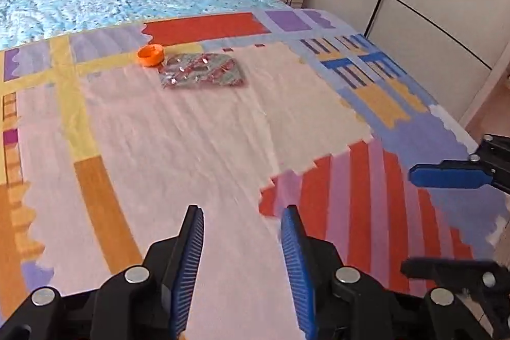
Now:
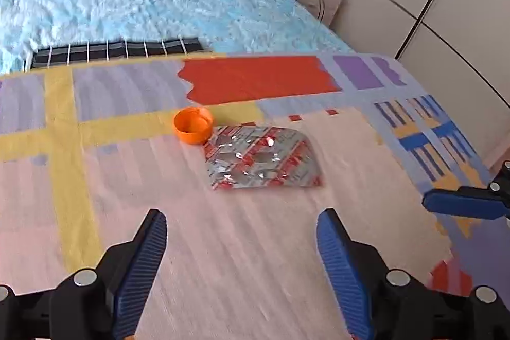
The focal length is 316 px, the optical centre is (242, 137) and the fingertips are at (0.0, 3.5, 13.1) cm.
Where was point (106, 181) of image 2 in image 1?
[93, 91]
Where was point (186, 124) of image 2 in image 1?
[146, 56]
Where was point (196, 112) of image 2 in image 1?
[152, 48]
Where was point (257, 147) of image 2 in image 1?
[194, 64]
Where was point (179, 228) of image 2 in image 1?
[142, 110]
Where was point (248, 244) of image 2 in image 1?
[188, 117]
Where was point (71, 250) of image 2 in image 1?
[69, 128]
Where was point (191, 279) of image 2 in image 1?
[147, 137]
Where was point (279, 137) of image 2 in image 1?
[211, 58]
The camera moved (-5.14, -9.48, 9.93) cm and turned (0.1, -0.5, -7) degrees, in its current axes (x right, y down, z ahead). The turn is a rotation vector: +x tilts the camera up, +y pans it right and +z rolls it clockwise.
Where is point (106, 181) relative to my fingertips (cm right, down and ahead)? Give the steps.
Match in image 1: (93, 91)
Lens distortion: too large to triangulate
Estimated depth ≈ 19.6 cm
Right of the camera ≈ -9.1 cm
Down from the camera ≈ 2.9 cm
Offset = (right, down, depth) - fingertips = (-9.1, 2.9, 19.6) - (0.0, 3.5, 13.1) = (-9.1, -0.6, 6.5) cm
If I closed now, would that point be between the fingertips? no
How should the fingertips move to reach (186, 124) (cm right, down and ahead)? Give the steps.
Match in image 1: (146, 56)
Lens distortion: too large to triangulate
Estimated depth ≈ 24.5 cm
Right of the camera = (x - centre x) * depth / focal length = (186 - 242) * 24.5 / 316 = -4.3 cm
Down from the camera = (y - centre y) * depth / focal length = (124 - 137) * 24.5 / 316 = -1.0 cm
Offset = (right, down, depth) - fingertips = (-4.3, -1.0, 24.5) - (0.0, 3.5, 13.1) = (-4.3, -4.5, 11.4) cm
If I closed now, would that point be between the fingertips? no
